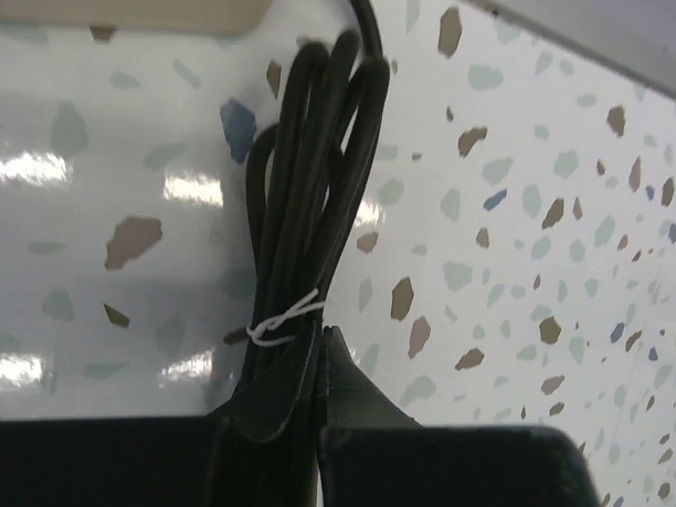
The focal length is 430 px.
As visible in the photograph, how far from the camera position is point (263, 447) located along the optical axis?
0.148 feet

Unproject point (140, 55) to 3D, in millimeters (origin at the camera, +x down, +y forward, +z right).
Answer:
(-63, 137, -62)

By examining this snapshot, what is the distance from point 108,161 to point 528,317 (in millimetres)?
218

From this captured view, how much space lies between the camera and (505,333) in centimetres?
23.5

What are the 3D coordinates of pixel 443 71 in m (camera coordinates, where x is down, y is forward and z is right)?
(-0.079, 0.187, 0.046)

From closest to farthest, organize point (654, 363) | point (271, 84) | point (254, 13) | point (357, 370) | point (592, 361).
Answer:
point (357, 370)
point (254, 13)
point (271, 84)
point (592, 361)
point (654, 363)

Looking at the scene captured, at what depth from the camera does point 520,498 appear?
1.15 inches

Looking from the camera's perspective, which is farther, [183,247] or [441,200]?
[441,200]

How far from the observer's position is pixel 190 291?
15.7 cm

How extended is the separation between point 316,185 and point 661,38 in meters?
0.25

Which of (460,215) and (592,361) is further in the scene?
(592,361)

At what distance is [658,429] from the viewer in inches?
13.26

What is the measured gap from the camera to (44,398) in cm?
14.3

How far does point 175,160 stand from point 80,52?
0.131ft

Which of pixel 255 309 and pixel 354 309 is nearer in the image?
pixel 255 309

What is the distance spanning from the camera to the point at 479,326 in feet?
0.74

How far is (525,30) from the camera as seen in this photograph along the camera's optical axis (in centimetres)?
20.3

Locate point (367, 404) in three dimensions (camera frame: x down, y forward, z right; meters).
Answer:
(0.028, 0.079, 0.005)

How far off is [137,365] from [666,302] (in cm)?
34.5

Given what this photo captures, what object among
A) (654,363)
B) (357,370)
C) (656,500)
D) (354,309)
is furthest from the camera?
(656,500)

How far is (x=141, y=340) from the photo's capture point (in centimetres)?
15.3

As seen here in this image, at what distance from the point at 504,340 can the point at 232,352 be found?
0.491ft
